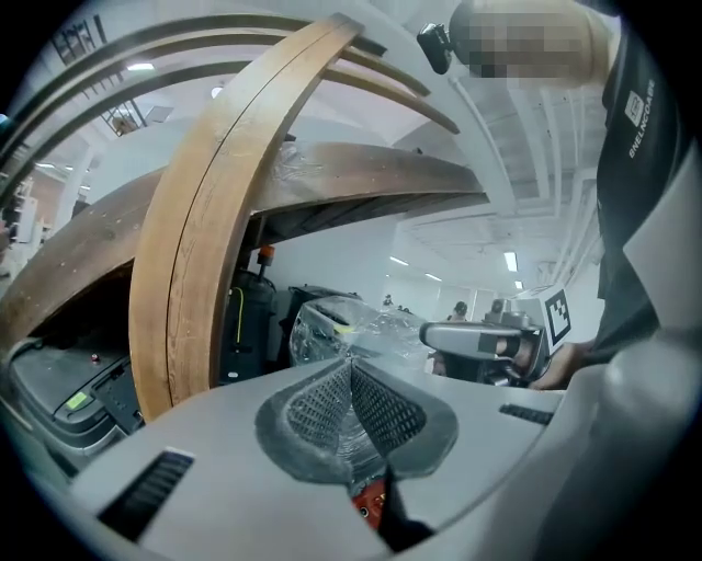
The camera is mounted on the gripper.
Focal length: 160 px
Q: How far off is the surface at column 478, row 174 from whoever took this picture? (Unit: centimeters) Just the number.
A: 118.2
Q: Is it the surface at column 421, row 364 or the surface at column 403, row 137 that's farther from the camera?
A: surface at column 403, row 137
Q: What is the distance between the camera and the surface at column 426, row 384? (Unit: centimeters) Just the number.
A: 6.6
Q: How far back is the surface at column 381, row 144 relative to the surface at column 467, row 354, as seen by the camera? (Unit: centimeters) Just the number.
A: 247.8
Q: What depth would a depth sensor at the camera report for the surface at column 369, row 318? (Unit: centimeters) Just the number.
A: 72.3
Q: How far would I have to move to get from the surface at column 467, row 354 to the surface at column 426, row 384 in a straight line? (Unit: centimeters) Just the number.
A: 12.4
